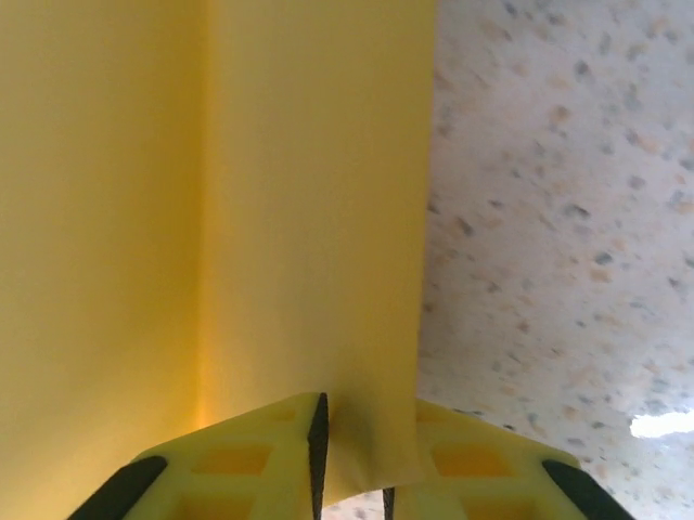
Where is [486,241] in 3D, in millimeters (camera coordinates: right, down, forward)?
(30, -4, 91)

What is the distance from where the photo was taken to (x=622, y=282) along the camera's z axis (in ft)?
0.272

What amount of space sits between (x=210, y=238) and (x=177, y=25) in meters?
0.056

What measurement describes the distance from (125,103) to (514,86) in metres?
0.093

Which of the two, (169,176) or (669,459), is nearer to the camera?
(669,459)

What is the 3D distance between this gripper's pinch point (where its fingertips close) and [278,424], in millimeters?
24

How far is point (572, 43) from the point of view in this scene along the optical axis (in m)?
0.080

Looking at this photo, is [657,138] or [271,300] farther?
[271,300]

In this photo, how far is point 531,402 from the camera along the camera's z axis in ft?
0.304

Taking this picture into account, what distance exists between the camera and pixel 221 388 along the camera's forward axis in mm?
123

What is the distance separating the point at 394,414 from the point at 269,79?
0.273 ft

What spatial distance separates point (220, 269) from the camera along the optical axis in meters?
0.119

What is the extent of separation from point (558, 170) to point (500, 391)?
50 millimetres

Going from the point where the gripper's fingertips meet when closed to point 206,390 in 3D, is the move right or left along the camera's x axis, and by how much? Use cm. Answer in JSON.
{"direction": "left", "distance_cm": 4.3}

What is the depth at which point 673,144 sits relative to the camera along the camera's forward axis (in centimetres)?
7.7

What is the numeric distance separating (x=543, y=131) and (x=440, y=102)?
22 millimetres

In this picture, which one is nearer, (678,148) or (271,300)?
(678,148)

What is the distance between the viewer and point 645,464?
8.6 cm

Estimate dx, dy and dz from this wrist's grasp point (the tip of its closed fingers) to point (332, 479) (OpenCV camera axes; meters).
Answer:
(-0.005, 0.015, 0.000)

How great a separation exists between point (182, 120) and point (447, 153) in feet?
0.232

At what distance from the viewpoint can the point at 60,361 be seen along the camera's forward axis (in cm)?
12.1

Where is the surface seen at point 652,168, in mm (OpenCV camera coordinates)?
(57, -17, 78)

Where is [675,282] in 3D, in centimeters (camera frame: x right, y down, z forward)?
(6.3, 0.4, 8.0)

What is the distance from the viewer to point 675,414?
0.083 metres

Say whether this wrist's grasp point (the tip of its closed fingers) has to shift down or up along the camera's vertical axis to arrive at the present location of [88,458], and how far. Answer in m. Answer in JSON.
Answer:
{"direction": "down", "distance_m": 0.026}
